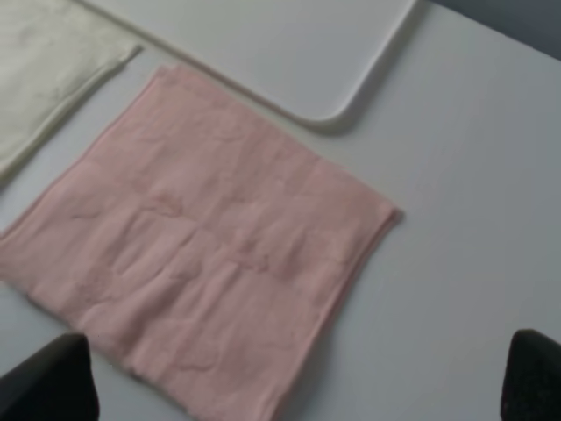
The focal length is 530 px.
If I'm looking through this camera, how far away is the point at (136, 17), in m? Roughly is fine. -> Close to 0.51 m.
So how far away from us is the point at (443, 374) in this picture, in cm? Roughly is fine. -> The point at (443, 374) sits about 40 cm away.
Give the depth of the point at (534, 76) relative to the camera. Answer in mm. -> 526 mm from the camera.
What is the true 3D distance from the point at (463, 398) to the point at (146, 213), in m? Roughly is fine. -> 0.28 m
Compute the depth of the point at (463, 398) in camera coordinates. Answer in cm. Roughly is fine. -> Roughly 39 cm from the viewpoint.
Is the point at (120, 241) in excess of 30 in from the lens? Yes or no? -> No.
